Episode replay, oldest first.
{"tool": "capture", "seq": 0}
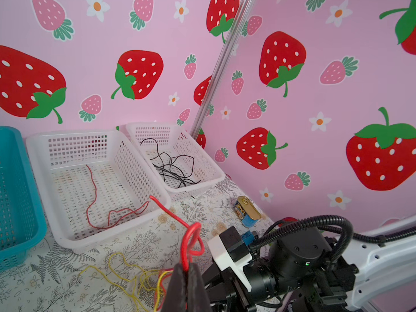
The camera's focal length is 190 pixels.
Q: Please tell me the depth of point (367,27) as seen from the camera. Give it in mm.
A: ~612 millimeters
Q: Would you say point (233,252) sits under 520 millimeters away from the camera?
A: yes
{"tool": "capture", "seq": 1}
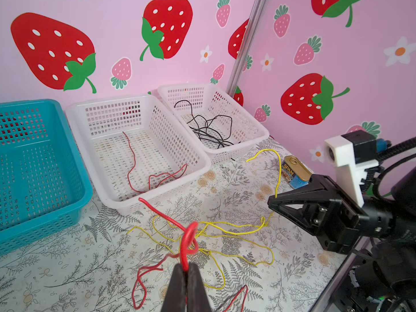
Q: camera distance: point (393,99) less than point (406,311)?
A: no
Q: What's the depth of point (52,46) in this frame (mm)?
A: ~460 millimeters
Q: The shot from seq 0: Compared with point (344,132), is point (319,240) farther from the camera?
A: no
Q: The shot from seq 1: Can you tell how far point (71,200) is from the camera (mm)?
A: ~411 millimeters
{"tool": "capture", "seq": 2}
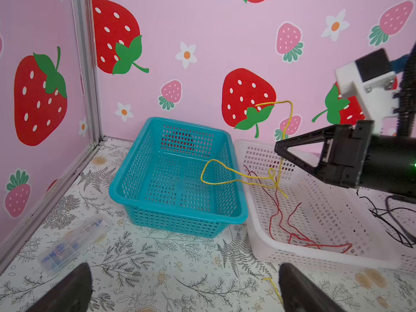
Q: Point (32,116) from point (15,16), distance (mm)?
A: ~167 millimeters
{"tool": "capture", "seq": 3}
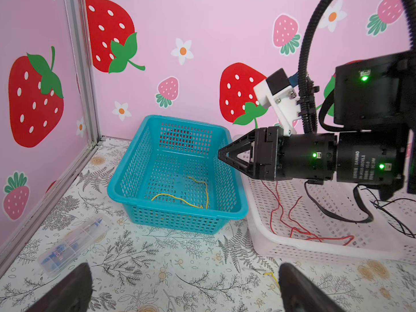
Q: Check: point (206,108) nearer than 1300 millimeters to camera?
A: yes
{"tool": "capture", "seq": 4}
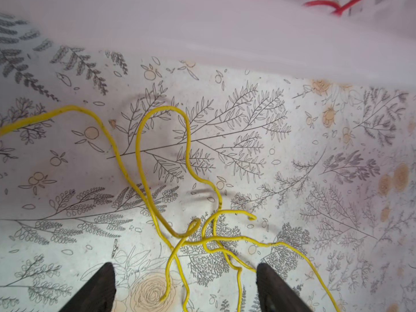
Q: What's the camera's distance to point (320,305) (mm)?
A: ~244 millimeters
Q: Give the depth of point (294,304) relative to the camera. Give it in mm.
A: ~66 millimeters
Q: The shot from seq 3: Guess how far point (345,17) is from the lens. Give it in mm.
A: ~549 millimeters
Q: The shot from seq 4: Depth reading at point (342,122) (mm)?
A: ~238 millimeters
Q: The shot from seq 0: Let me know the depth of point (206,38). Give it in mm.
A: ~799 millimeters
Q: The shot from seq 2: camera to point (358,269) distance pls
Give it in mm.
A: ~465 millimeters
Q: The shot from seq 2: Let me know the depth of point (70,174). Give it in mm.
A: ~481 millimeters
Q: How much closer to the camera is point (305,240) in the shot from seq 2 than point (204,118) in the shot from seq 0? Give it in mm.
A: 565 millimeters
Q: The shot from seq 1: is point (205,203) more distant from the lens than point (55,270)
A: yes
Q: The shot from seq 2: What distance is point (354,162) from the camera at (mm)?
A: ~215 millimeters
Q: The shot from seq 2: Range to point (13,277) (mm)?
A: ~270 millimeters
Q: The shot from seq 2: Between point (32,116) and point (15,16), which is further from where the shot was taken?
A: point (32,116)
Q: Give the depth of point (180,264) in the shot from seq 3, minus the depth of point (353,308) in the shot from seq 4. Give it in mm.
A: 78 millimeters
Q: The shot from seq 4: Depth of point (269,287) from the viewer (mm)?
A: ~77 millimeters
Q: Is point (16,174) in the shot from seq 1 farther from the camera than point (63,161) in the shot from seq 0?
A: no
